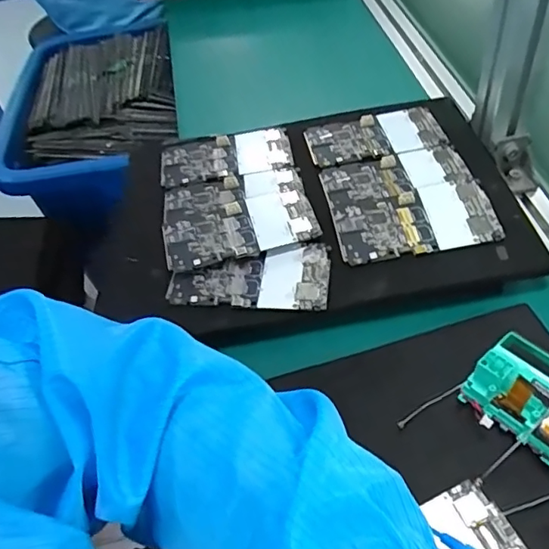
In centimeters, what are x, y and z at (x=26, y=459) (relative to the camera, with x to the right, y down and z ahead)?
(-11.2, 8.3, 24.1)

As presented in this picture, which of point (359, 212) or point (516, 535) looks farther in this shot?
point (359, 212)

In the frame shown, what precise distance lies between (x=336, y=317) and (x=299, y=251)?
6.6 centimetres

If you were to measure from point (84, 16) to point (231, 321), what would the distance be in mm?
1126

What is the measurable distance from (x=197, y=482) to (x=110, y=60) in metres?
0.840

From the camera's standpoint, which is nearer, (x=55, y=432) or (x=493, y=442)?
(x=55, y=432)

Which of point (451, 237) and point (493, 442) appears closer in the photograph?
point (493, 442)

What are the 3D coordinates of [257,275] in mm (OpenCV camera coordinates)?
(-14, 1, 442)

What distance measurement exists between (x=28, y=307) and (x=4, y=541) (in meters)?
0.130

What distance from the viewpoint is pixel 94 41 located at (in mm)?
943

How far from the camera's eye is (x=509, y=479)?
0.336 meters

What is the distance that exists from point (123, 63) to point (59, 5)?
45.9 cm

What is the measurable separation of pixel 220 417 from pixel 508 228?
294 millimetres

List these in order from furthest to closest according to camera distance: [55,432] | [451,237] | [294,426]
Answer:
[451,237], [294,426], [55,432]

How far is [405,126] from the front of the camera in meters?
0.543

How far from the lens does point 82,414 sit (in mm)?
257

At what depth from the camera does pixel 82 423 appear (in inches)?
10.07

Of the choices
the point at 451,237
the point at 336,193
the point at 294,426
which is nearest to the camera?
the point at 294,426

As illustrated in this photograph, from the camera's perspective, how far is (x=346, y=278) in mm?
431

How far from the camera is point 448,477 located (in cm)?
33.8

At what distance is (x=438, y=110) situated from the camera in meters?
0.556

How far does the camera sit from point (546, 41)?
17.50 inches

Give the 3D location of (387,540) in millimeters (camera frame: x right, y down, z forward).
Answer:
(53, 124, 249)
